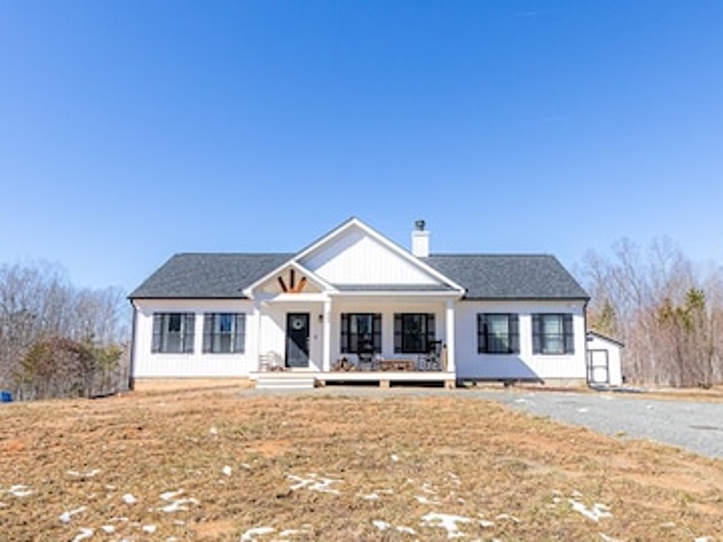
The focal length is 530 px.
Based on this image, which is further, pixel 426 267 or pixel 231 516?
pixel 426 267

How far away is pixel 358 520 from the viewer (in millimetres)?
4986

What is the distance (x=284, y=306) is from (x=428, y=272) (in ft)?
17.7

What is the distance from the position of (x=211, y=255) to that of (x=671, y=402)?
732 inches

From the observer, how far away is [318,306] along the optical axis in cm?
1928

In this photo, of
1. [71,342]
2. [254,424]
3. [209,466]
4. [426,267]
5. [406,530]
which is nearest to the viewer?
[406,530]

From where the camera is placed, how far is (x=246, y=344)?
66.7 ft

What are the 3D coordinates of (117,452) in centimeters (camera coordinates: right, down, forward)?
(-346, 263, 768)

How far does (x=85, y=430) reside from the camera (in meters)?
9.56

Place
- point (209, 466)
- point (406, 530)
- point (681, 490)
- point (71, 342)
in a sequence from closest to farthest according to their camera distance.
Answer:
point (406, 530), point (681, 490), point (209, 466), point (71, 342)

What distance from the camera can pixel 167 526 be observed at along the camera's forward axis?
4.98 metres

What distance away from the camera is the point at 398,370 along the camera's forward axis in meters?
18.1

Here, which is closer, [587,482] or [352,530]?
[352,530]

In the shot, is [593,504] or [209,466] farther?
[209,466]

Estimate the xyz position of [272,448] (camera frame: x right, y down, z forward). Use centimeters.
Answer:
(-131, 270, 790)

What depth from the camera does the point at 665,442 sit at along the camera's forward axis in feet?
27.8

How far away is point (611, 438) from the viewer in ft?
28.7

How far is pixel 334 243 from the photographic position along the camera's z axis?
19.5 meters

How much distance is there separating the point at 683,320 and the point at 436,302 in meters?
16.8

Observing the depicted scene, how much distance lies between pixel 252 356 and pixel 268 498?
14.9 m

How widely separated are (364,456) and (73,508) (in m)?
3.55

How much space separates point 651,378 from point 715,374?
403 cm

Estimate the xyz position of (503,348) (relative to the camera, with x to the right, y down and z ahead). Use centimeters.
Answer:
(542, 299, 1948)
